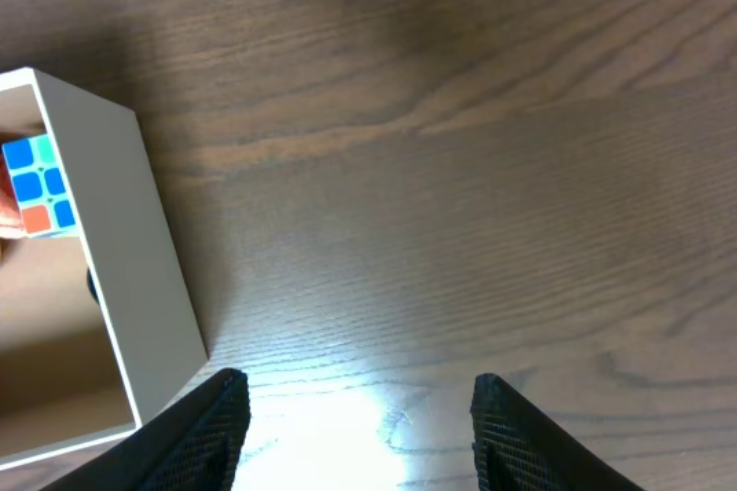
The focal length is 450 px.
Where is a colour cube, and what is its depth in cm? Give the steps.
Location: (33, 167)
Opposite edges: (25, 139), (53, 235)
Apparent size = sqrt((53 - 25)**2 + (235 - 139)**2) = 100 px
Physical size ~ 5.7 cm
Depth = focal length * physical size / apparent size = 450 * 5.7 / 100 = 25.6 cm
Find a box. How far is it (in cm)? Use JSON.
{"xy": [81, 363], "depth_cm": 31.9}
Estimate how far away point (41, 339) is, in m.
0.318
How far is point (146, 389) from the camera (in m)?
0.230
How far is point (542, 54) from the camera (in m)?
0.306
